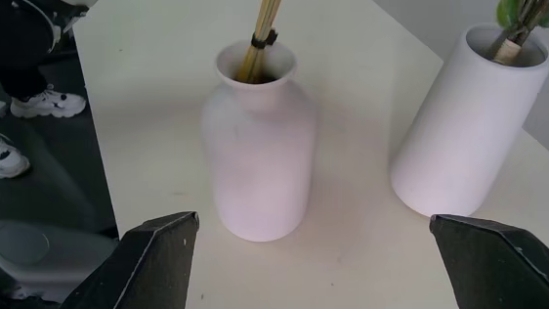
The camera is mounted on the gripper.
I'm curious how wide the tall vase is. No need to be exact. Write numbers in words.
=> Seven centimetres.
